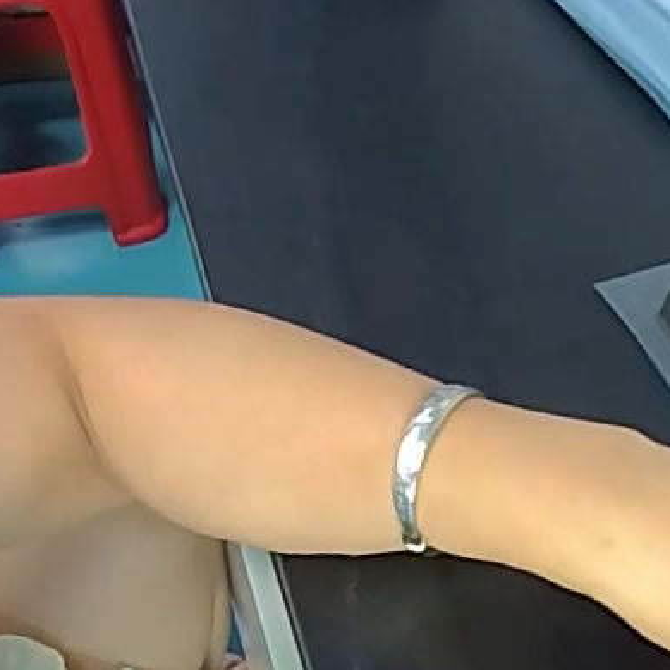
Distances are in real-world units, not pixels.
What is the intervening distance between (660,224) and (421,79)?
0.156 m

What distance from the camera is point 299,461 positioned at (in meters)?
0.338

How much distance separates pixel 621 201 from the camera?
558 mm

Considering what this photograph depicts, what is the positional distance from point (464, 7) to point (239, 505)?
358 mm

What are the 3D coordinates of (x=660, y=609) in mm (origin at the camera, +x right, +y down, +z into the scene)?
(99, 84, 299)

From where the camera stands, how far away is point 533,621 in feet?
1.187

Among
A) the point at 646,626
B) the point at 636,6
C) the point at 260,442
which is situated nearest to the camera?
the point at 646,626

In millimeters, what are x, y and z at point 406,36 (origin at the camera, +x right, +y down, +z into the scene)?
(40, -168, 584)

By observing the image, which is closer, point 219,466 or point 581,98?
point 219,466

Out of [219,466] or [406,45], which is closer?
[219,466]

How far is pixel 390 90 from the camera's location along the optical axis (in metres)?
0.581

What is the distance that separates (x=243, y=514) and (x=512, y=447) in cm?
9.8

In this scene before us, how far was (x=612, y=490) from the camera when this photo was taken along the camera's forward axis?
302 millimetres

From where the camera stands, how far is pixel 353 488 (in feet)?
1.108

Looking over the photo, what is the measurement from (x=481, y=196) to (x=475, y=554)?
0.289m

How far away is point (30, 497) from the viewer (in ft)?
1.138

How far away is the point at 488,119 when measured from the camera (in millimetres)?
577

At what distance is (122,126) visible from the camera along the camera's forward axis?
1.318m

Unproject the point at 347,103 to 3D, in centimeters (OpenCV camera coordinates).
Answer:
(0.7, -13.0, 57.6)

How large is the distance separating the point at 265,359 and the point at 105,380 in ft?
0.188

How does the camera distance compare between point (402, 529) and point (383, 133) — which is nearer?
point (402, 529)

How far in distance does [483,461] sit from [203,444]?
97 millimetres

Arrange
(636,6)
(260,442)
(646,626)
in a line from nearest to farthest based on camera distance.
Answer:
(646,626)
(260,442)
(636,6)
